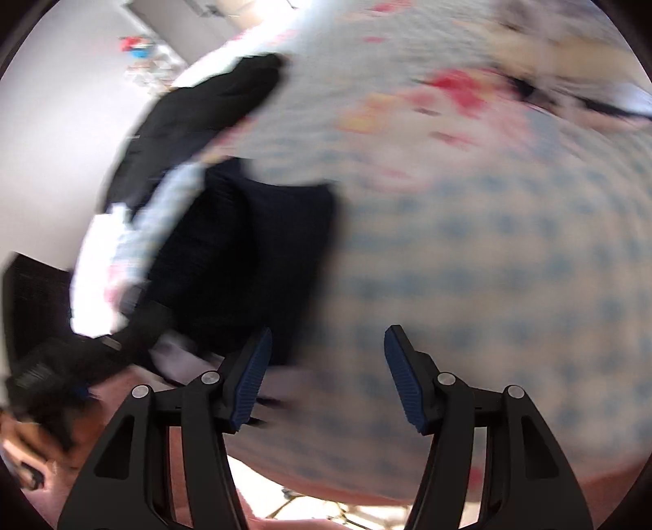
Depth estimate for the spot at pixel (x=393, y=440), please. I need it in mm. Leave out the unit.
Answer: 103
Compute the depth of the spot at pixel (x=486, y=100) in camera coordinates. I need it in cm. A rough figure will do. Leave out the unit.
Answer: 15
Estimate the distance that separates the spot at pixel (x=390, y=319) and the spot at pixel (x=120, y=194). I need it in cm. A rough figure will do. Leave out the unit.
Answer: 61
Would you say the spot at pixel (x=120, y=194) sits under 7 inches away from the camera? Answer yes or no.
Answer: No
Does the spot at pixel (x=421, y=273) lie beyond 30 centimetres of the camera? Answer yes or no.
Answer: No
